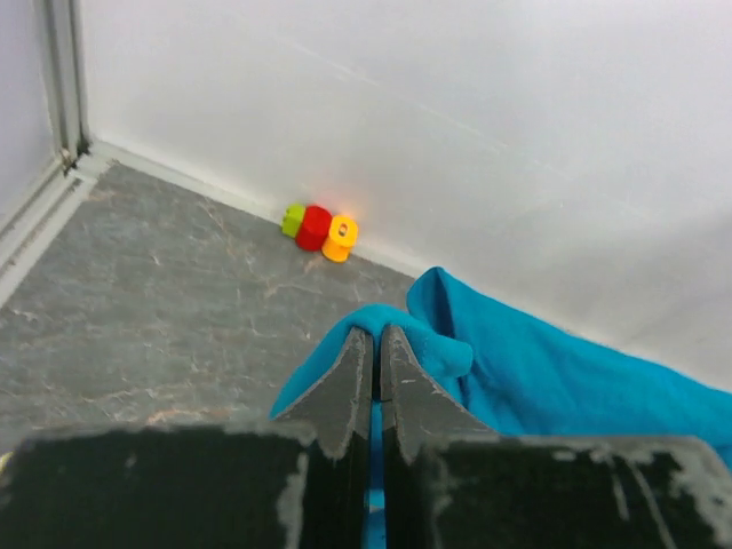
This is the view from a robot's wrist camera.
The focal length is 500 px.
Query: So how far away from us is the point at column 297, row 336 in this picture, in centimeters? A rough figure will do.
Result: Approximately 60 centimeters.
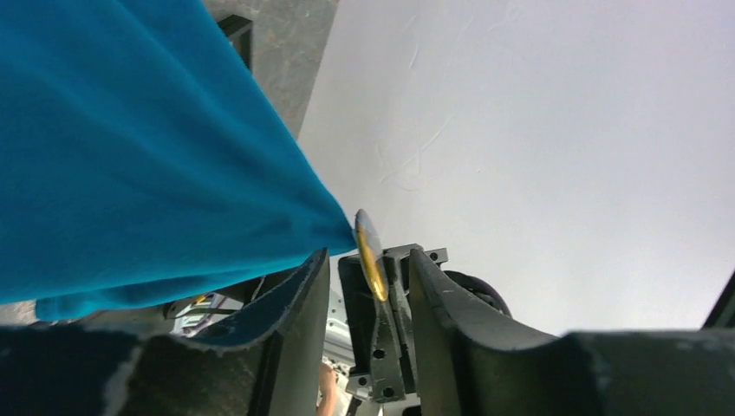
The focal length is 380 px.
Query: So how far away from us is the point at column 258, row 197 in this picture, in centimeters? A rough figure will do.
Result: Approximately 17 centimeters.
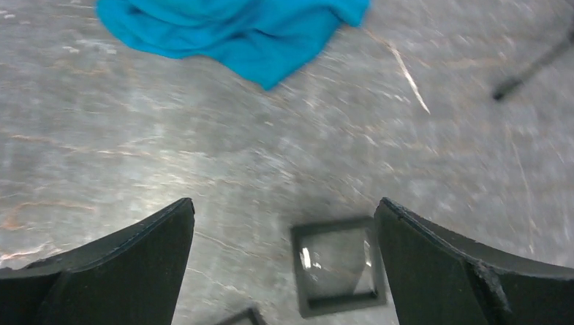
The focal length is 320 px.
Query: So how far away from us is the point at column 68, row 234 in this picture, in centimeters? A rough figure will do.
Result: Approximately 26 centimeters.
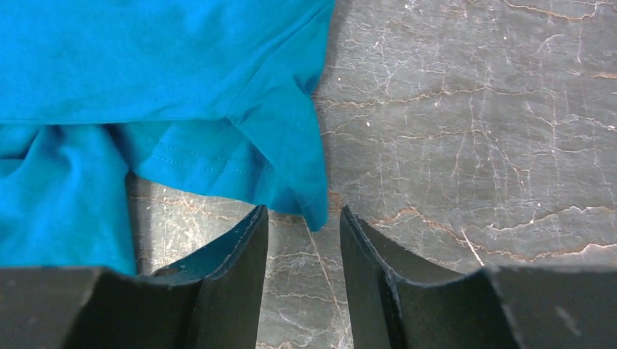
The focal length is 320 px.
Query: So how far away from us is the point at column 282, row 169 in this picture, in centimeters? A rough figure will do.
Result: Approximately 15 centimeters.
